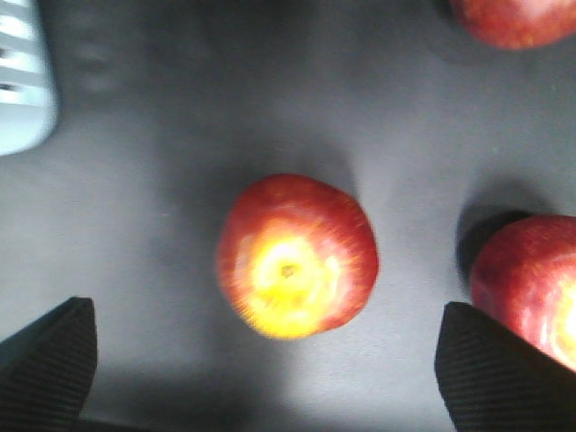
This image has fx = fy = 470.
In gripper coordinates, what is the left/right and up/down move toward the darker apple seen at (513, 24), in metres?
You'd move 0.103 m to the right and 0.074 m up.
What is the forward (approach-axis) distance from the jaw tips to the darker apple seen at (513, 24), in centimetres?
Looks like 11.6 cm.
